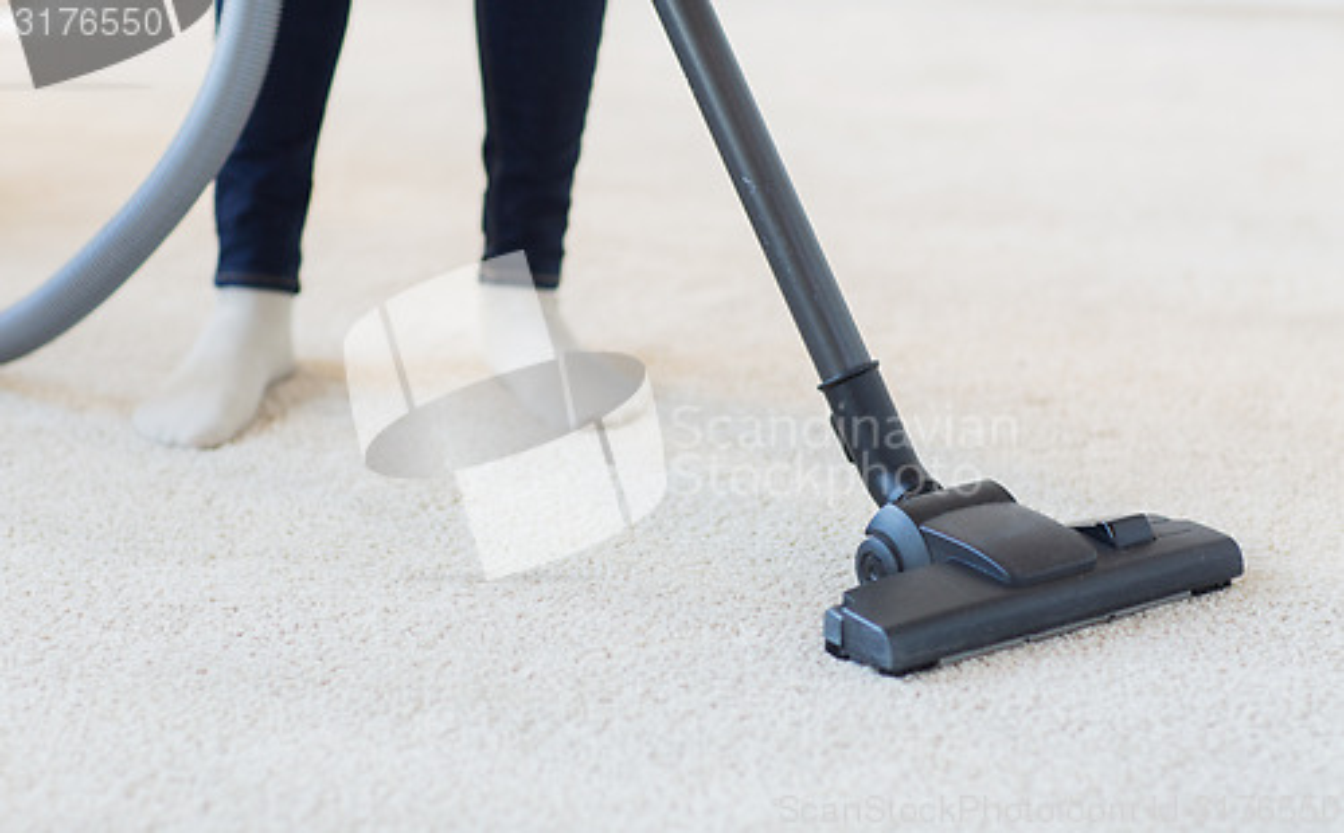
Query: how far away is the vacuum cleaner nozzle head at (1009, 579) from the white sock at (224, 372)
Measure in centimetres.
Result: about 73.0 centimetres
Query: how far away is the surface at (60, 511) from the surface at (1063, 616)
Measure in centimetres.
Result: about 74.5 centimetres
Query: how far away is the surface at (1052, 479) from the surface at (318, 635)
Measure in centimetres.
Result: about 61.2 centimetres
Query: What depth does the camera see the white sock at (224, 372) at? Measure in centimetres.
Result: about 195.9 centimetres
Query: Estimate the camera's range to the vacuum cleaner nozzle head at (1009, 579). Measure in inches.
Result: about 61.0 inches
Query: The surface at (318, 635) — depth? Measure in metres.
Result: about 1.594 metres
